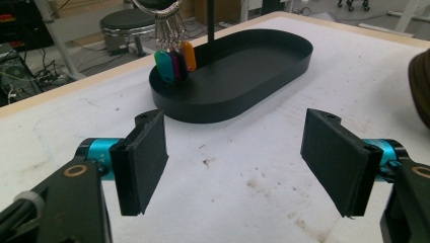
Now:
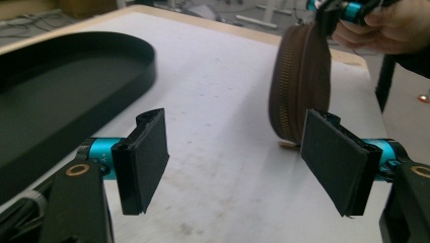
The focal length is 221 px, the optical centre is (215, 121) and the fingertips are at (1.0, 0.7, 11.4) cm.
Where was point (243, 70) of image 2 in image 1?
[386, 66]
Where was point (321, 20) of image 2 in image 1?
out of view
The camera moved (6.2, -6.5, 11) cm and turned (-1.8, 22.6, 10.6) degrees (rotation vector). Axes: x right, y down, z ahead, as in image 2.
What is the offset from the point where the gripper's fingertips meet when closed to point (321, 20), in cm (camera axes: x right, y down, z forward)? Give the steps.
Same point in image 1: out of view, so can't triangulate
Estimated depth ≈ 18.8 cm
Right of the camera ≈ 9.2 cm
Down from the camera ≈ -8.7 cm
Offset = (right, down, depth) - fingertips = (9.2, -8.7, 18.8) - (1.0, 0.7, 11.4) = (8.2, -9.4, 7.4) cm
Between the fingers? no
